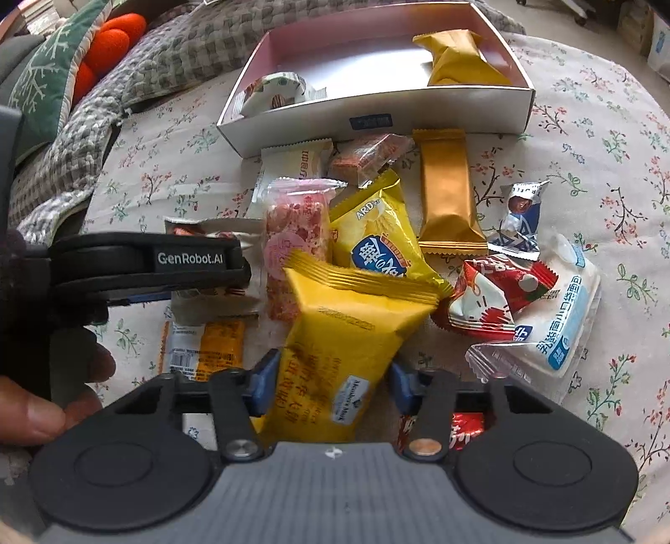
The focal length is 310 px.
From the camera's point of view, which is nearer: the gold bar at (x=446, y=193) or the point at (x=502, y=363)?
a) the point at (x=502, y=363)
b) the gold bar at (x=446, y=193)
a) the point at (x=502, y=363)
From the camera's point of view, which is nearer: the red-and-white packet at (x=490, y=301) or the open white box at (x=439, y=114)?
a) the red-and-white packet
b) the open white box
a) the red-and-white packet
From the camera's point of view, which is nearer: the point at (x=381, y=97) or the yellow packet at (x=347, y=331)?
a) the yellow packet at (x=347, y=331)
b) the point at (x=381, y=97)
a) the yellow packet at (x=347, y=331)
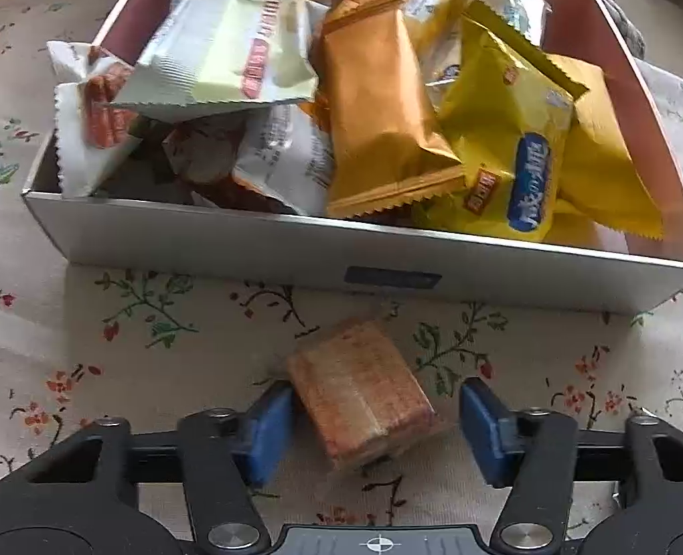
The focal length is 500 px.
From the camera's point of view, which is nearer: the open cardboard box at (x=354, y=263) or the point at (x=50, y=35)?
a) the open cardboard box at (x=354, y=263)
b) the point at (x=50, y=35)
a) the open cardboard box at (x=354, y=263)
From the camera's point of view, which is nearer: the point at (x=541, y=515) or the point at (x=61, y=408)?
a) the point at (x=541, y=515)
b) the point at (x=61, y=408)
a) the point at (x=541, y=515)
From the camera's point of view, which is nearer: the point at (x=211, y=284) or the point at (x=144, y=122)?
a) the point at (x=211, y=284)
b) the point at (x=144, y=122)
b) the point at (x=144, y=122)
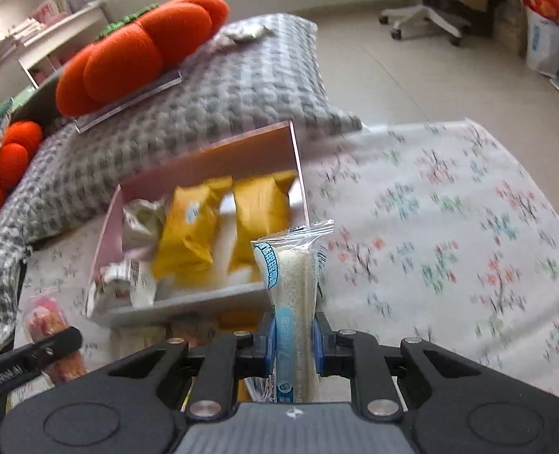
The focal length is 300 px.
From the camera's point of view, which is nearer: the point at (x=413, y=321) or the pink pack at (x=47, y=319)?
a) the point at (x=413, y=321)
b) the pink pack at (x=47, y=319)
b) the pink pack at (x=47, y=319)
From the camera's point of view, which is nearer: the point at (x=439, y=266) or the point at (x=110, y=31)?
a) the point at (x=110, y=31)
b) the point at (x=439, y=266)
b) the point at (x=439, y=266)
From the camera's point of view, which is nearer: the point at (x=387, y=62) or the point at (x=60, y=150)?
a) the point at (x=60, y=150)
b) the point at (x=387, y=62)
a) the point at (x=60, y=150)
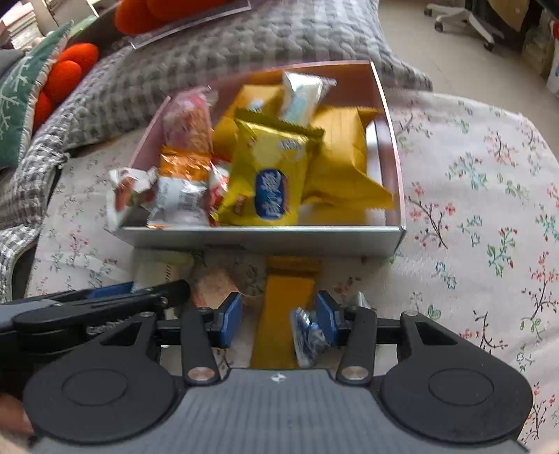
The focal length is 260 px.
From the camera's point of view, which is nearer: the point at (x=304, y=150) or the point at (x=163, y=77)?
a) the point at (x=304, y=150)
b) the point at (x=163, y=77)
a) the point at (x=304, y=150)
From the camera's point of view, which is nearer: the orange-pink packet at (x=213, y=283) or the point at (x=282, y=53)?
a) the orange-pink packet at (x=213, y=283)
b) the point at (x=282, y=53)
a) the orange-pink packet at (x=213, y=283)
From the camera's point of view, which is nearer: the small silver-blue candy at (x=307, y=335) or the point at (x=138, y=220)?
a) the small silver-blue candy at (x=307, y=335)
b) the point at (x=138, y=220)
a) the small silver-blue candy at (x=307, y=335)
